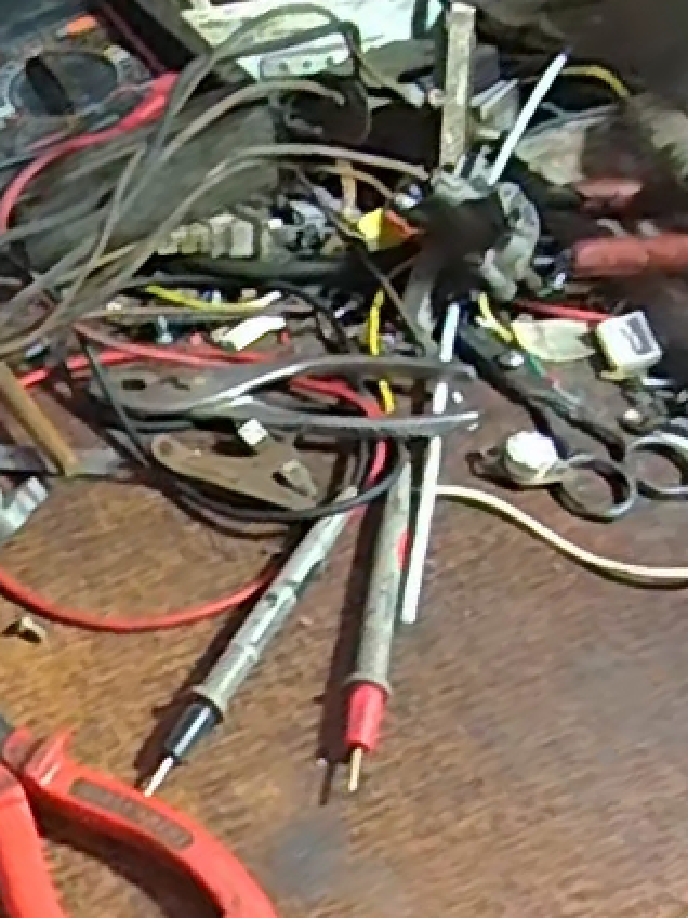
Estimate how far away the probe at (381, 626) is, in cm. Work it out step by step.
Endpoints: (396, 479), (356, 789)
Physical span ≈ 9.5 cm
Span in the image = √((396 - 356)² + (789 - 479)²) = 313 px
Focal length ≈ 1230 px
Distance from the camera = focal length × physical span / span in the image = 1230 × 9.5 / 313 = 37.3 cm
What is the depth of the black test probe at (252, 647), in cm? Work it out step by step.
Endpoints: (328, 516), (146, 796)
Physical span ≈ 9.9 cm
Span in the image = √((328 - 146)² + (796 - 516)²) = 334 px
Distance from the camera = focal length × physical span / span in the image = 1230 × 9.9 / 334 = 36.5 cm
